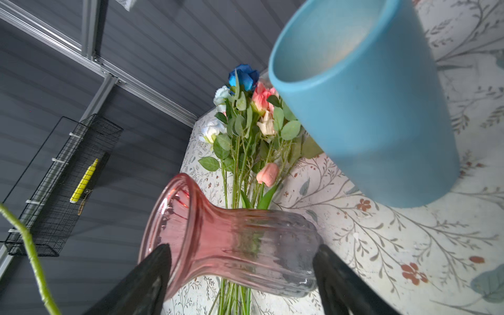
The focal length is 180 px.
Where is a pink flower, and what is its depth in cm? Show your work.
Location: (266, 176)
Edges: (264, 183), (271, 162)
Apparent span = √((271 - 264)² + (183 - 162)²) = 22 px
Actual span ≈ 3.9 cm
Depth = focal length · actual span / apparent span = 180 · 3.9 / 22 = 31.9 cm
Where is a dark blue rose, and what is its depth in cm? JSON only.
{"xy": [247, 74], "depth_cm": 36.4}
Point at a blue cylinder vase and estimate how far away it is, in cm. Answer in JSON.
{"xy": [354, 74], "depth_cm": 8.2}
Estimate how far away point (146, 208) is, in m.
0.751
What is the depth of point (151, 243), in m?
0.177
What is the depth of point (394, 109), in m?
0.097
